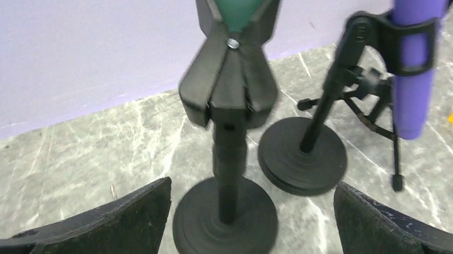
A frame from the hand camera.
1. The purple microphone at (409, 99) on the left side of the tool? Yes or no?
No.
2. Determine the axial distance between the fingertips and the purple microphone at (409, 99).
4.6 in.
